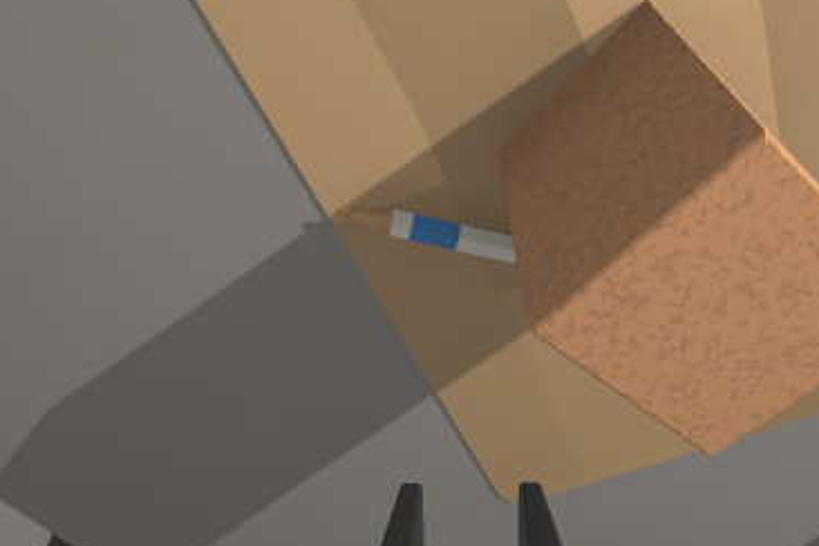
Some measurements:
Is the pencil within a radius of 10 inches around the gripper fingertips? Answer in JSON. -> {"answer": true}
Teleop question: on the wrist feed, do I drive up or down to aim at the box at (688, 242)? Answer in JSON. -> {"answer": "up"}
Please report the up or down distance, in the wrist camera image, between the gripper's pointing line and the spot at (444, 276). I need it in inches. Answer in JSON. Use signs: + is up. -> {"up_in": 0.7}
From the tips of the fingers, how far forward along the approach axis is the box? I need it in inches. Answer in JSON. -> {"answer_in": 0.3}
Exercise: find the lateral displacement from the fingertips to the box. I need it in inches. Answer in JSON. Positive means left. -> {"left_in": -1.8}
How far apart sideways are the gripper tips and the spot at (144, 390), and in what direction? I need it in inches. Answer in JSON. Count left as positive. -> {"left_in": 5.1}
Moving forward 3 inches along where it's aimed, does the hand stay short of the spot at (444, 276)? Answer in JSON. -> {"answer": true}
